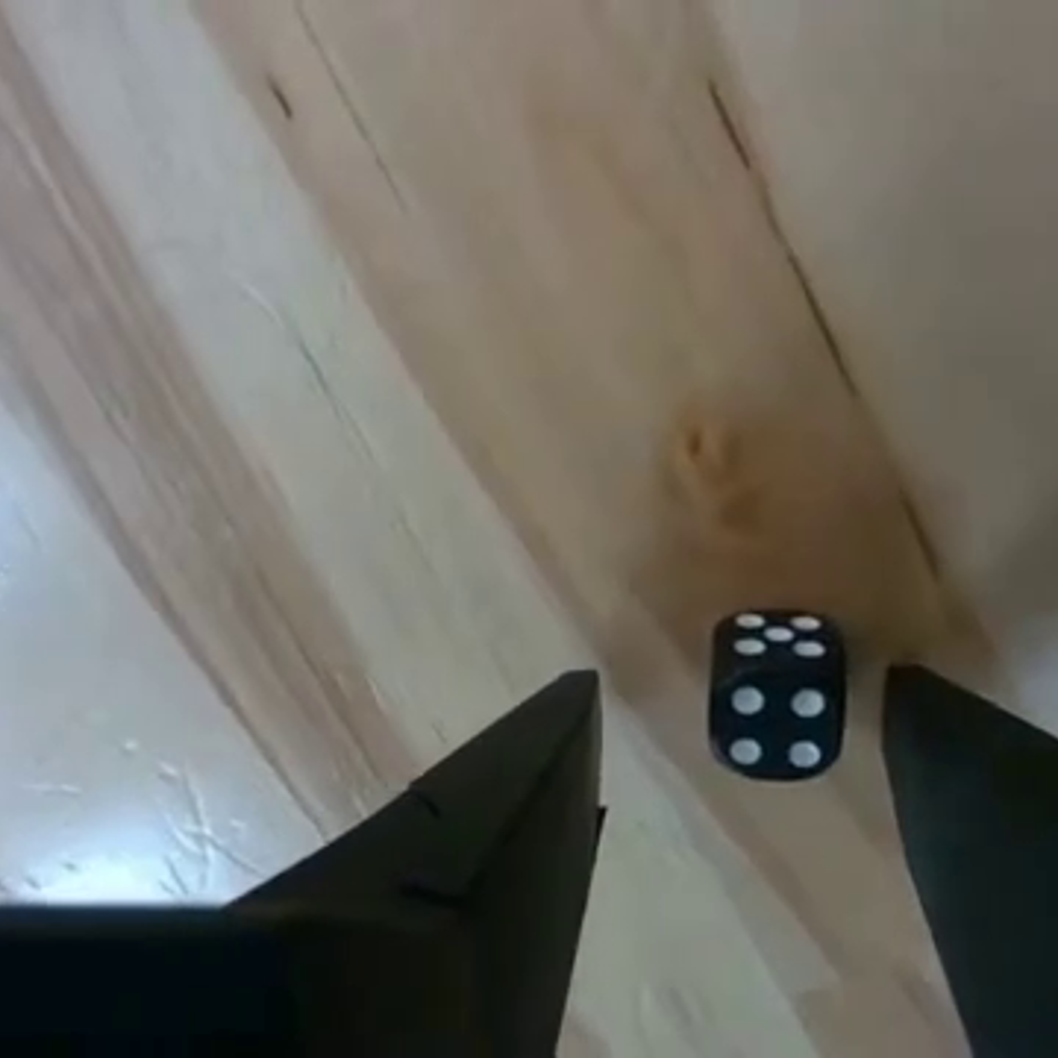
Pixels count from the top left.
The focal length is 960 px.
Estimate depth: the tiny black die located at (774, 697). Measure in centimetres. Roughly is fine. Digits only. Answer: 9
